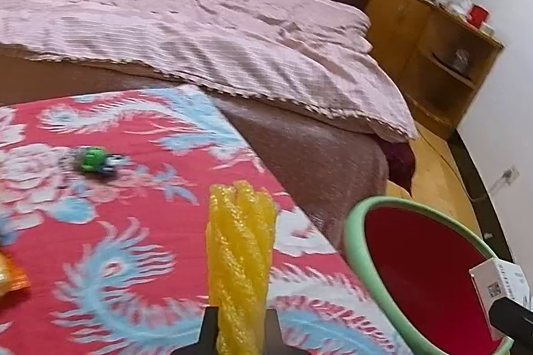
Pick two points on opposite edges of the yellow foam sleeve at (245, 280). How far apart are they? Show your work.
Physical size ≈ 1.9 cm
Opposite edges: (208, 277), (268, 282)
Size in pixels = √((268 − 208)² + (282 − 277)²) = 60 px
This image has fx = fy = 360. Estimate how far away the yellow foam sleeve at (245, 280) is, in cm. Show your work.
Distance = focal length × physical size / size in pixels = 360 × 1.9 / 60 = 11.4 cm
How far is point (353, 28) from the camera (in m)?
1.278
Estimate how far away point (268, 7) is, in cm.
118.6
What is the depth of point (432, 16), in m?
1.960
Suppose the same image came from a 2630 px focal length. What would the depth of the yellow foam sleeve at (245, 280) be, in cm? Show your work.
Distance = focal length × physical size / size in pixels = 2630 × 1.9 / 60 = 83.3 cm
